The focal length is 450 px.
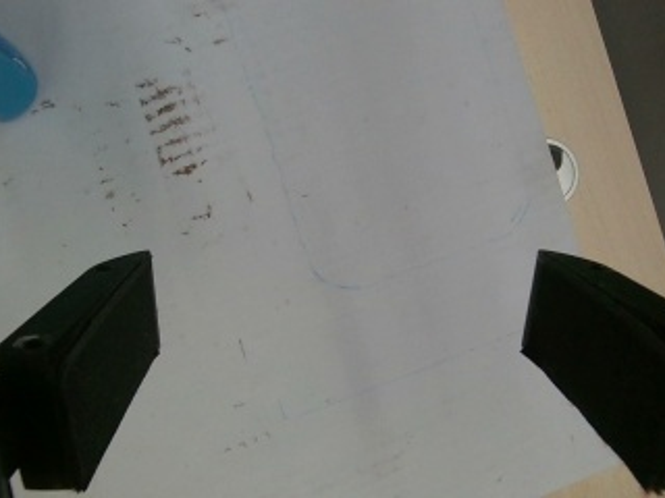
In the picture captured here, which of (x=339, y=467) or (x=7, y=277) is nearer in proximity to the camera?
(x=7, y=277)

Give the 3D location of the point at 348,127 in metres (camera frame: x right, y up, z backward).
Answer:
(0.011, 0.088, -0.329)

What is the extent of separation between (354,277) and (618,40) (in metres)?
1.30

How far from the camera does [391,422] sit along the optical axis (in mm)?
334

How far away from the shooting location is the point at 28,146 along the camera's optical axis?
290 millimetres

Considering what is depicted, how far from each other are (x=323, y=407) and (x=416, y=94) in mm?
239

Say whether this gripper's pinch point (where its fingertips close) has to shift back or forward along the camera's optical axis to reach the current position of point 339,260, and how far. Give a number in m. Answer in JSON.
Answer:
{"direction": "forward", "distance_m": 0.214}

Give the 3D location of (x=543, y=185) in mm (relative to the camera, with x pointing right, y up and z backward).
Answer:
(160, 48, -356)

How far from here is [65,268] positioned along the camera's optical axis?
294mm

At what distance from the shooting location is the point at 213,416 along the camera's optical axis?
31.1cm

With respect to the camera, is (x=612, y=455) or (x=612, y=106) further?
(x=612, y=106)

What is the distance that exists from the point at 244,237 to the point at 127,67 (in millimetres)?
143

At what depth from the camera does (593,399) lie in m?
0.08

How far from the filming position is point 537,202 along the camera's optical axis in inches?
13.98

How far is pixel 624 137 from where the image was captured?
0.39 m

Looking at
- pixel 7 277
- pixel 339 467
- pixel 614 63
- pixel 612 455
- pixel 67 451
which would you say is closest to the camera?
pixel 67 451

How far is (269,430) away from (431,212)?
19.6 cm

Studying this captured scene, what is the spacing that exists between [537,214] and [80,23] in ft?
1.17

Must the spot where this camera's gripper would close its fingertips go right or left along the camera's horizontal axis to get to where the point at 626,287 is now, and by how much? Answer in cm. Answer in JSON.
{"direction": "right", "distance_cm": 5.0}

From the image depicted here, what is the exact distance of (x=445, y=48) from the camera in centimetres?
34.3

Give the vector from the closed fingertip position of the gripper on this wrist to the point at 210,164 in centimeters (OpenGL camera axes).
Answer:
(-8.6, 6.5, -19.8)

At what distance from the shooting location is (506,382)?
0.35 meters

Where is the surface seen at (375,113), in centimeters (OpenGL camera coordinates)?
(3.1, 9.9, -33.3)

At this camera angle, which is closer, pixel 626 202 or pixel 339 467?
pixel 339 467

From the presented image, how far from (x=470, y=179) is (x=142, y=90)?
0.24m

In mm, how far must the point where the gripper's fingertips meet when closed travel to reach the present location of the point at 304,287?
212

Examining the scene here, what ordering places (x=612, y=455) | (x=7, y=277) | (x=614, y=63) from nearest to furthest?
(x=7, y=277) < (x=612, y=455) < (x=614, y=63)
